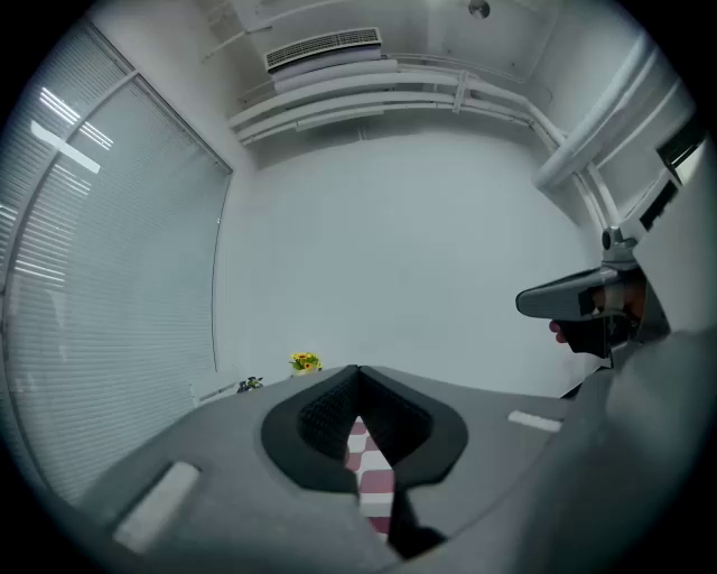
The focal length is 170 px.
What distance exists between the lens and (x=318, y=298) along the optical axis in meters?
1.056

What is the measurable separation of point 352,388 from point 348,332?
36.66 inches

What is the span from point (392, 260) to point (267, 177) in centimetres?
141.7

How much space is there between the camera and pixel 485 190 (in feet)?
3.451

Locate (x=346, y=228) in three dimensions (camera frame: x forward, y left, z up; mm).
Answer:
(1124, 84, 400)

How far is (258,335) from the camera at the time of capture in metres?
1.058

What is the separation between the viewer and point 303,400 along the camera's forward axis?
64mm

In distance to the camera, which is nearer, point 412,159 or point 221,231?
point 221,231

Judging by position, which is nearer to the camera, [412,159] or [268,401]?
[268,401]

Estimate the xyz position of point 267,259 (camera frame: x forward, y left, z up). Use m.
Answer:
(1.155, 0.679, 0.198)

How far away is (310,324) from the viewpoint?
103.1 centimetres

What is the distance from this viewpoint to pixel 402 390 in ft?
0.239

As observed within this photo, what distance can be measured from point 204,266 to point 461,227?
170.1 cm

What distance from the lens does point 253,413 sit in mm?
52

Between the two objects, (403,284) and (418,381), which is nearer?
(418,381)

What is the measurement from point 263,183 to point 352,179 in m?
0.857

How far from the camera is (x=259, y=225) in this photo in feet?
4.015
